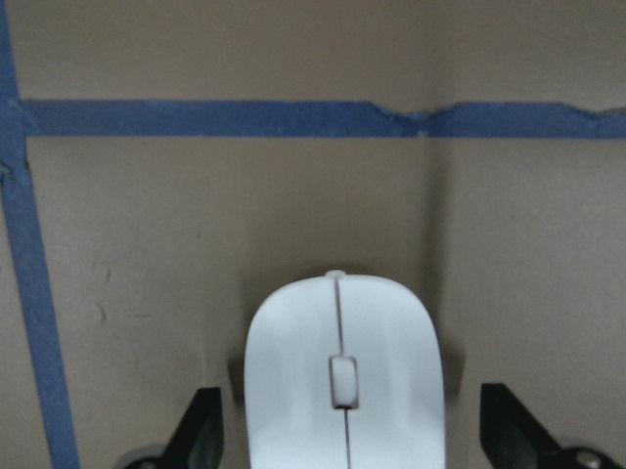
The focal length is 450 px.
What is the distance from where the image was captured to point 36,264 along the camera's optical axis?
0.452ft

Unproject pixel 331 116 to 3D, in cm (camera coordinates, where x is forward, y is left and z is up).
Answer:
(12.7, -0.4, 3.3)

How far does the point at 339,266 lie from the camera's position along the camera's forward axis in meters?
0.139

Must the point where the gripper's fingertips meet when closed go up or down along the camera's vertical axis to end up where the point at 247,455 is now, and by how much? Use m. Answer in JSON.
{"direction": "down", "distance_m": 0.019}

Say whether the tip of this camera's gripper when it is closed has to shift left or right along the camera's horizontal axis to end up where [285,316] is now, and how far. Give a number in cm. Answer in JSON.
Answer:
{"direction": "left", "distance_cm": 2.0}

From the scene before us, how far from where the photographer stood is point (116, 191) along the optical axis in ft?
0.433

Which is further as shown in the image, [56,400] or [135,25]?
[56,400]

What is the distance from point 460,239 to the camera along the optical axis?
5.40 inches

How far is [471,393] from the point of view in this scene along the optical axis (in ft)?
0.499

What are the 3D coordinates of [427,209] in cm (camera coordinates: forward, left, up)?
(13.4, -3.3, 0.7)

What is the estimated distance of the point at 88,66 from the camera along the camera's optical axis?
4.82 inches

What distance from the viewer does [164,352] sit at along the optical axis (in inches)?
5.77

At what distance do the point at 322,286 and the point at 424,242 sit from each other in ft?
0.114

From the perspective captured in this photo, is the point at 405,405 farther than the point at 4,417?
No

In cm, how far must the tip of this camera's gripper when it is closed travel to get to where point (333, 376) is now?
3.9

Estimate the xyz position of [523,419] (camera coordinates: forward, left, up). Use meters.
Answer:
(0.121, -0.056, -0.050)

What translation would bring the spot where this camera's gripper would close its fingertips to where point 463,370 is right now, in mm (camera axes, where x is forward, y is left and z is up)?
(-11, -37, 13)

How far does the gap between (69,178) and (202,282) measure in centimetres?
4.8

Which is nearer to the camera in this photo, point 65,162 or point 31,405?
point 65,162

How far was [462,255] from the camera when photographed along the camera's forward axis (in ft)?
0.454

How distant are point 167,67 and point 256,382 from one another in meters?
0.090

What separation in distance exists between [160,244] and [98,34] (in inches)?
2.34

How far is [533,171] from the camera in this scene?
0.432 ft

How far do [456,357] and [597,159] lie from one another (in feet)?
0.240

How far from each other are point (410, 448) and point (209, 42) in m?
0.126
